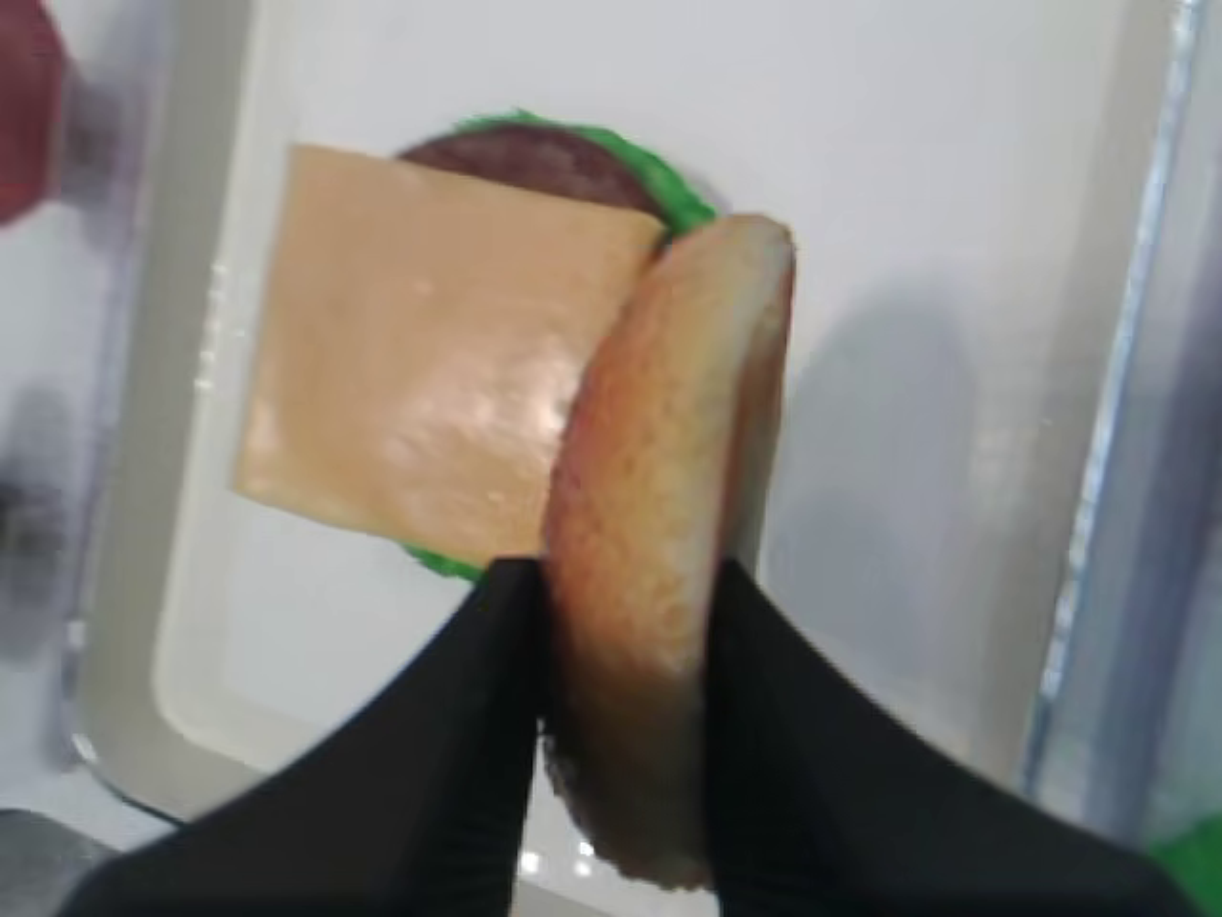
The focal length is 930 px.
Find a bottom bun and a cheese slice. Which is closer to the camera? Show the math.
Bottom bun: at (659, 478), depth ≈ 10.0 cm
Cheese slice: at (440, 304), depth ≈ 20.5 cm
Depths: 10.0 < 20.5
Closer: bottom bun
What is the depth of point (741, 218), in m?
0.12
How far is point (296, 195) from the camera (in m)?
0.22
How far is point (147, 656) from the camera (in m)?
0.29
